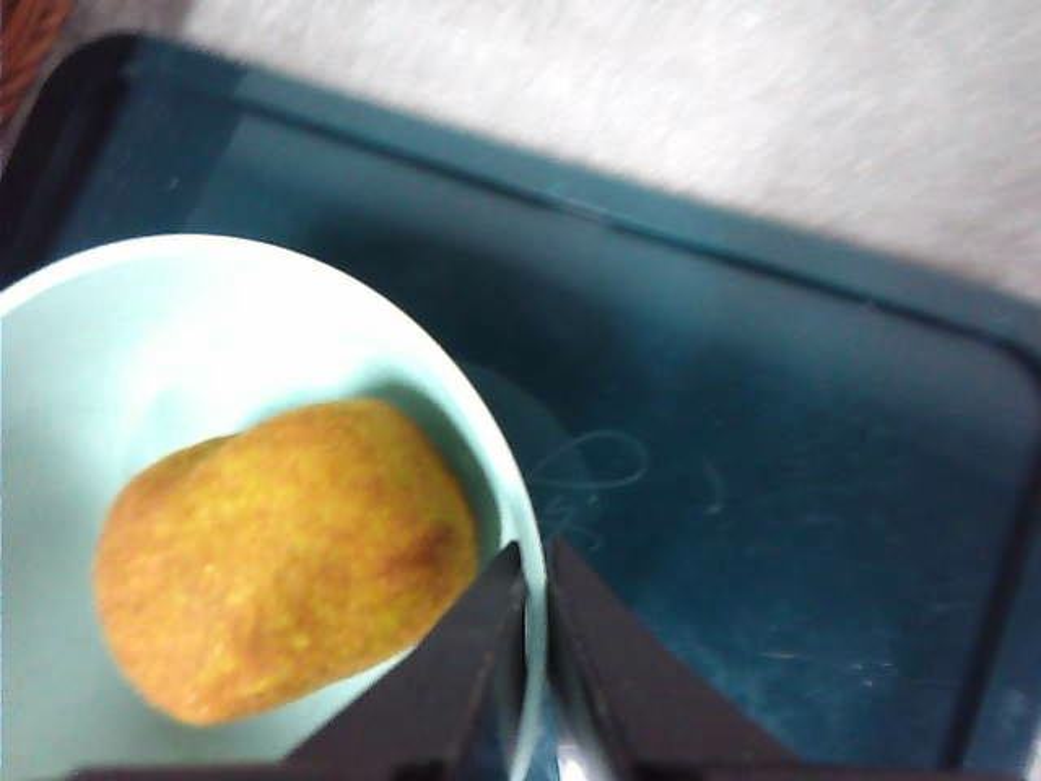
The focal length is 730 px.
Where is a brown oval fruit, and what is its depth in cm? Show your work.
Location: (287, 552)
Edge pixels: (105, 631), (456, 480)
Size in the image = √((456 - 105)² + (631 - 480)²) = 382 px
Physical size ≈ 6.4 cm
Depth = focal length · physical size / size in the image = 730 · 6.4 / 382 = 12.2 cm
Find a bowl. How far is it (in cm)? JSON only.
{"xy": [153, 345], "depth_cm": 14.1}
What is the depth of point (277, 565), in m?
0.118
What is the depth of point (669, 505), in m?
0.162
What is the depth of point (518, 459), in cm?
16.7
